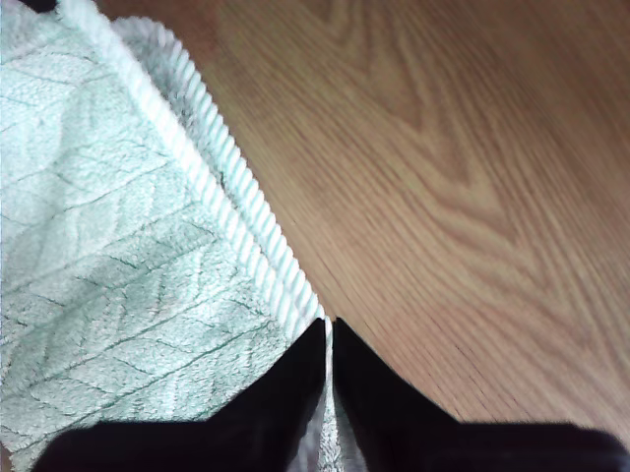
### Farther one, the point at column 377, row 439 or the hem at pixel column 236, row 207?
the hem at pixel column 236, row 207

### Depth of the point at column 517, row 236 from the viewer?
about 8.2 inches

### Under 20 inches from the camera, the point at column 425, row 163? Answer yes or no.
yes

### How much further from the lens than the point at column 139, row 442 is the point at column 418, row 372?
about 5.7 inches

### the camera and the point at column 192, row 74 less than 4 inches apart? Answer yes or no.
no

